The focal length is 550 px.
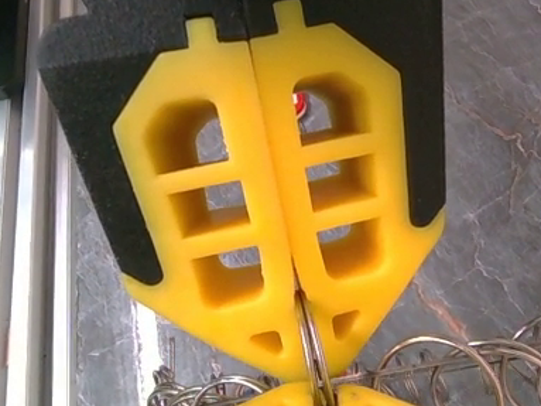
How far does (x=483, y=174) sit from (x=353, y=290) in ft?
0.687

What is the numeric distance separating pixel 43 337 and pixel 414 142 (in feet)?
0.832

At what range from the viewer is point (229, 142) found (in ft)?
0.262

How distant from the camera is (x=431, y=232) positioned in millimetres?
91

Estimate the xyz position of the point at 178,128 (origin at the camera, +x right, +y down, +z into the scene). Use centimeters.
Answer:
(-1.3, -1.1, 8.4)

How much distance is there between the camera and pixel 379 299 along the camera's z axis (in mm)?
95

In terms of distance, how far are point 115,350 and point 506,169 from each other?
0.706 feet

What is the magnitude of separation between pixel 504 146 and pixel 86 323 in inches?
9.14

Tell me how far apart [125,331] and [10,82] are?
0.581 ft

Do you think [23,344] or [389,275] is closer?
[389,275]

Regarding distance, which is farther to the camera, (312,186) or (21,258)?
(21,258)

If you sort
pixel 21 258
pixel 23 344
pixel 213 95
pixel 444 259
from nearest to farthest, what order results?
pixel 213 95 → pixel 444 259 → pixel 23 344 → pixel 21 258

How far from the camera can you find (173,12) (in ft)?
0.241

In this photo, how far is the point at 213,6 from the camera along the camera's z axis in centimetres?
7.3

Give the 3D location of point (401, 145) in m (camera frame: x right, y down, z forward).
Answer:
(0.020, -0.009, 0.084)

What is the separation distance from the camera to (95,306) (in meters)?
0.286

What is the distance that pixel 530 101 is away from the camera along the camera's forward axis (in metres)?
0.291

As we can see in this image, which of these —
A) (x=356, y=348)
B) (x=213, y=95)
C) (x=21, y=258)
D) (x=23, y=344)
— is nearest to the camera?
(x=213, y=95)

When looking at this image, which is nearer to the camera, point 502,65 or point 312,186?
point 312,186

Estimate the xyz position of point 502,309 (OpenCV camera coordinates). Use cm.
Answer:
(10.7, 4.9, 24.6)

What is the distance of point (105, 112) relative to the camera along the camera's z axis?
0.252 feet

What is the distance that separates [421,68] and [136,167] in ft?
0.143

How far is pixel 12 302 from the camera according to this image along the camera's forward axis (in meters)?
0.297
